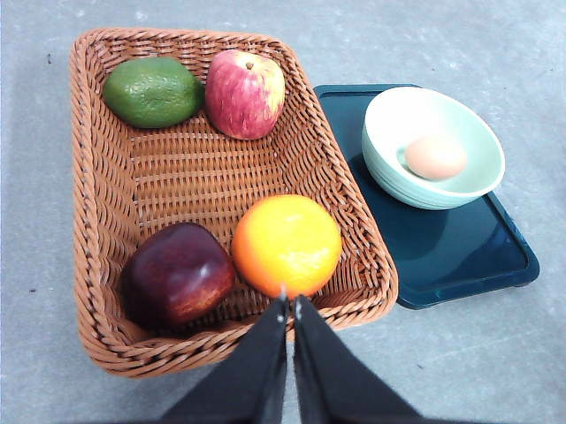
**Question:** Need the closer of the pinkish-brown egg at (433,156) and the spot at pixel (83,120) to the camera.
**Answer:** It's the spot at pixel (83,120).

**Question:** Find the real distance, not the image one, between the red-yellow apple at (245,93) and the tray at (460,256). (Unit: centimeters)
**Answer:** Straight line: 24.5 cm.

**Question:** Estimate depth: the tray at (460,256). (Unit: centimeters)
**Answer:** Estimated at 37.8 cm.

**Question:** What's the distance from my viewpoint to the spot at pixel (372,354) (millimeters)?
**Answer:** The camera is 307 mm from the spot at pixel (372,354).

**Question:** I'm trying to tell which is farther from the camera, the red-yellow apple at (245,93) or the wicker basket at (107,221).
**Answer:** The red-yellow apple is more distant.

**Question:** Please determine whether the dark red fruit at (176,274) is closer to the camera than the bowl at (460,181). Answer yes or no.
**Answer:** Yes

